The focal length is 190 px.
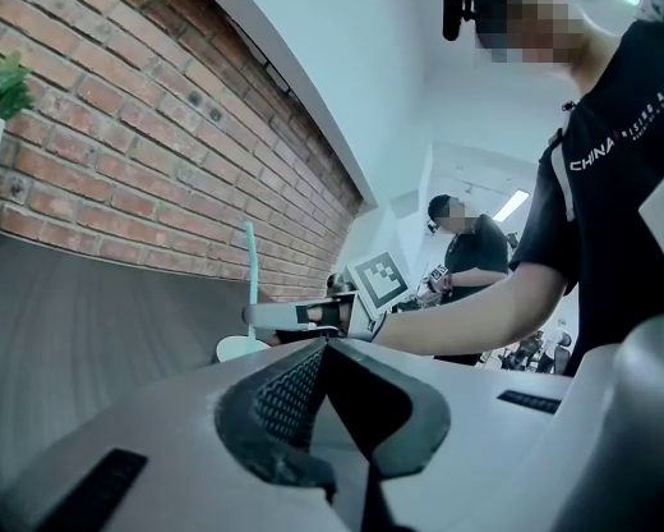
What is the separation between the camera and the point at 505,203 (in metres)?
2.610

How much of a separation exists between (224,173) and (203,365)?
49.7 centimetres

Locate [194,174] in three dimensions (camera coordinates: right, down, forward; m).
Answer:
(-0.365, -0.236, 0.410)

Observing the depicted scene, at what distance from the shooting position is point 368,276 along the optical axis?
209mm

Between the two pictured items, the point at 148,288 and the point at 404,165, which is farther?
the point at 404,165

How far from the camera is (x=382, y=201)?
4.185ft

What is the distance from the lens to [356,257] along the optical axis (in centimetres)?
129.9

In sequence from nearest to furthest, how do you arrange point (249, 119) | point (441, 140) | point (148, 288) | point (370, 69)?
point (148, 288)
point (249, 119)
point (370, 69)
point (441, 140)

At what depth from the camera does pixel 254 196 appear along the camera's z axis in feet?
1.982

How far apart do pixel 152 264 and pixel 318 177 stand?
0.740 meters

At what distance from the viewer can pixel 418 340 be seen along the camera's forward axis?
25.0cm

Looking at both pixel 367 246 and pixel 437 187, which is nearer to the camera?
pixel 367 246

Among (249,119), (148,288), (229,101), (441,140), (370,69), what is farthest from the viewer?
(441,140)

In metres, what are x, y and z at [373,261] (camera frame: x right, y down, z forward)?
(0.047, -0.005, 0.217)

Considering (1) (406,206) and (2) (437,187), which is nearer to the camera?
(1) (406,206)

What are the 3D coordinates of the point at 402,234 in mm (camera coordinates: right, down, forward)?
(938, -404, 2444)

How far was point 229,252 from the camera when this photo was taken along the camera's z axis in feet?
1.975

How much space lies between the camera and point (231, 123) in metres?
0.425

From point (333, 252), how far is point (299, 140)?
2.436ft

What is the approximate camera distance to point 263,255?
745mm

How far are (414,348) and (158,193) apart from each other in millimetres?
615

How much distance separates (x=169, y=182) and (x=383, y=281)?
53.2 cm

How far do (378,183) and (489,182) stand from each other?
8.908 ft
